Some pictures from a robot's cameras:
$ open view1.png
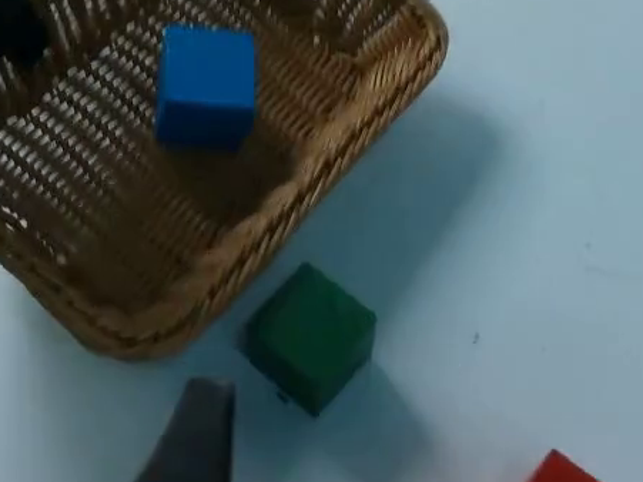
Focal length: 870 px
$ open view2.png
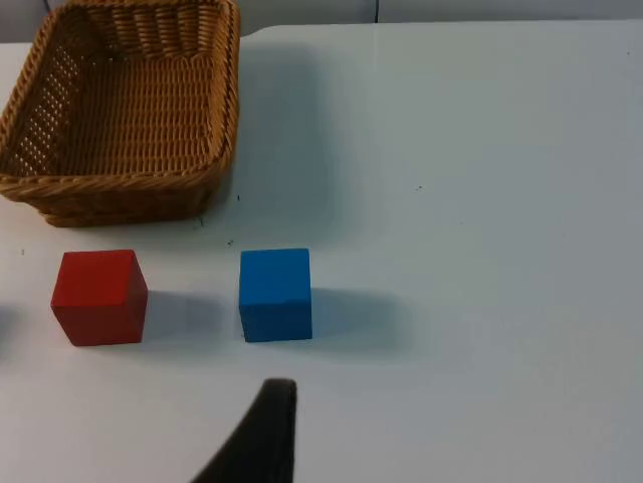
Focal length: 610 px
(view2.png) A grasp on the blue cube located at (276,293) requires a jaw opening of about 0.05 metres.
